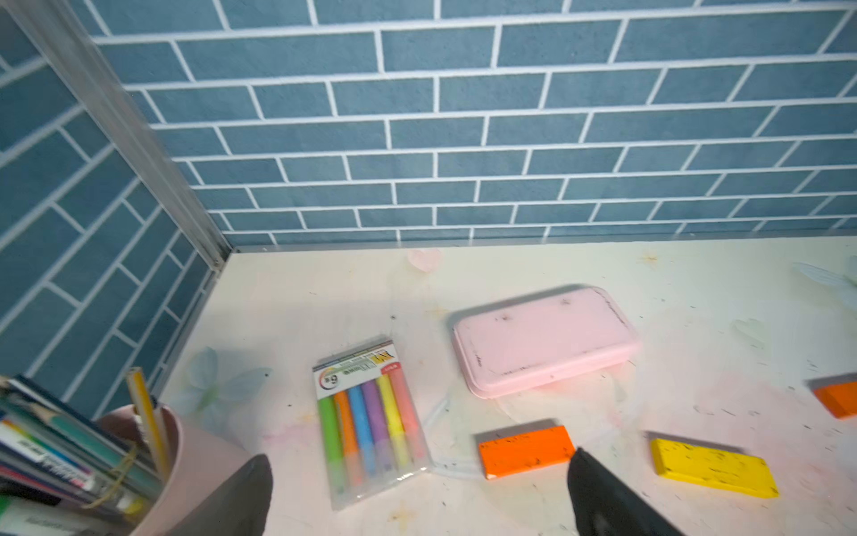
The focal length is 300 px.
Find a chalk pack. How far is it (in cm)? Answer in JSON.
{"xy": [376, 449], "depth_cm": 29.7}
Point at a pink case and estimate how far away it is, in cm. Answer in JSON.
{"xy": [534, 343], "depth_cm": 33.7}
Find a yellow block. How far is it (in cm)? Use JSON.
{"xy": [721, 470], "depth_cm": 27.2}
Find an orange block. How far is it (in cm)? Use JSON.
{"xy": [513, 454], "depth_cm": 28.6}
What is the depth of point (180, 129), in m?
0.390
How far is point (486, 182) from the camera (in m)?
0.435
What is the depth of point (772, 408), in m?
0.314
